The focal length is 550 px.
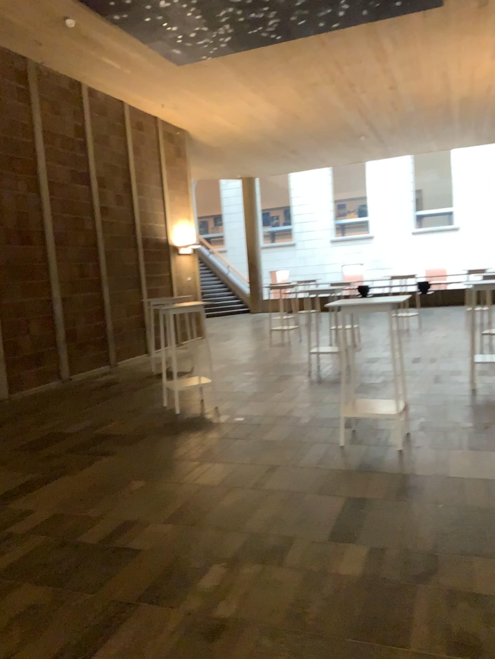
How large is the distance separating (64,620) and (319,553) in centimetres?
124

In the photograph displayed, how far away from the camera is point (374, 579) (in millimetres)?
2553

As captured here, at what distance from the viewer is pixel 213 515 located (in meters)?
3.35

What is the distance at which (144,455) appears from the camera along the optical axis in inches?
180

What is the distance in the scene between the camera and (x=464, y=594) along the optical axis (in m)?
2.40

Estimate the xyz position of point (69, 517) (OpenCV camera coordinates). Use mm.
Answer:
(-1133, 1204, 3496)

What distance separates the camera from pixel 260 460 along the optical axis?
426 cm

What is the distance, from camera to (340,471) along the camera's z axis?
3936 millimetres

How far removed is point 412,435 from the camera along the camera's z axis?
458 centimetres

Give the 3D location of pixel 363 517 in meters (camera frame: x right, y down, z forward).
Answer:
(0.66, 1.10, 3.18)

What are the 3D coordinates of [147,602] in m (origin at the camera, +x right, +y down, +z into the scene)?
(-0.46, 1.25, 2.52)

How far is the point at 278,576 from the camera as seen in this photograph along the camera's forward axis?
2633 millimetres

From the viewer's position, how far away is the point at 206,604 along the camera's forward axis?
2465mm

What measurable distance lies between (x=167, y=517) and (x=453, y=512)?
1.69 meters
